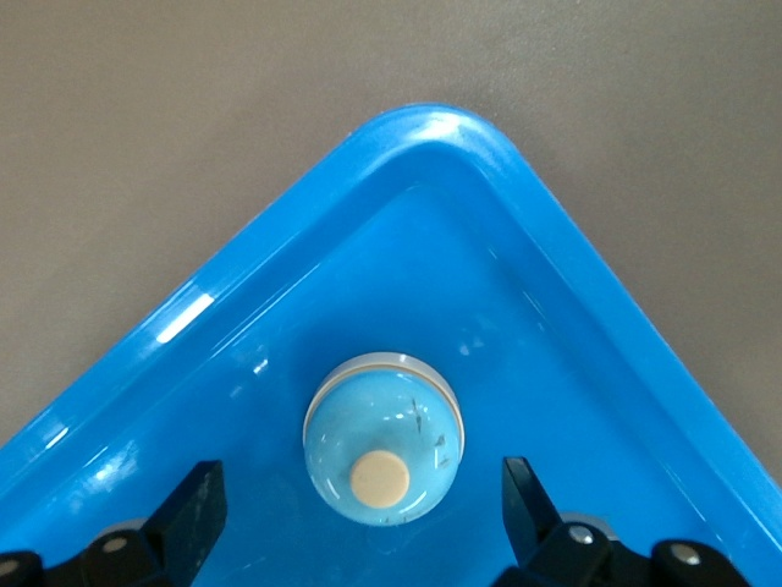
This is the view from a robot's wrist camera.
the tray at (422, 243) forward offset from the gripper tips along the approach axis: 32 mm.
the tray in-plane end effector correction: 22 mm right; 77 mm up.
